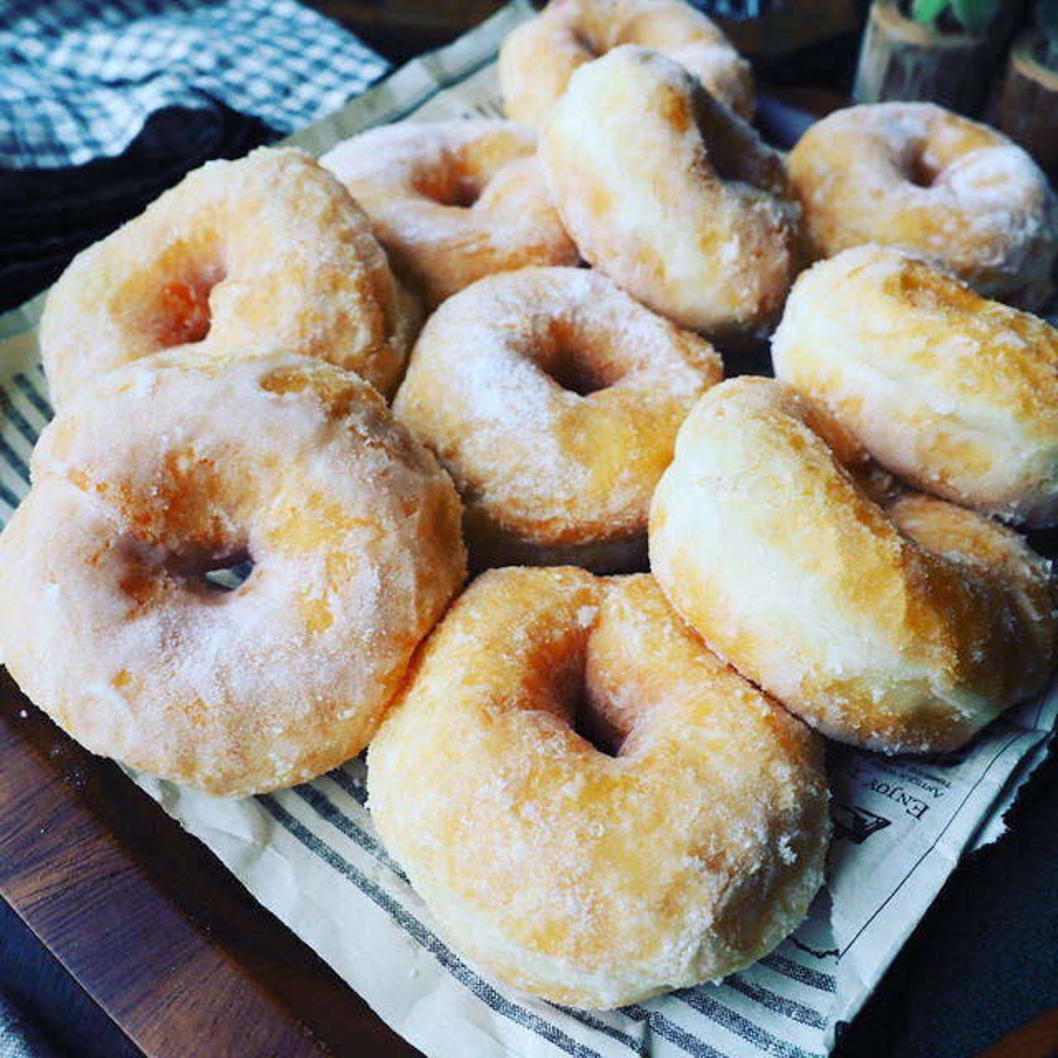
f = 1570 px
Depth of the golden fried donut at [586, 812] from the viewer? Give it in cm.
Roughly 28.5 cm from the viewpoint.
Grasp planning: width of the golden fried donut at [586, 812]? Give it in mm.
About 85 mm across.
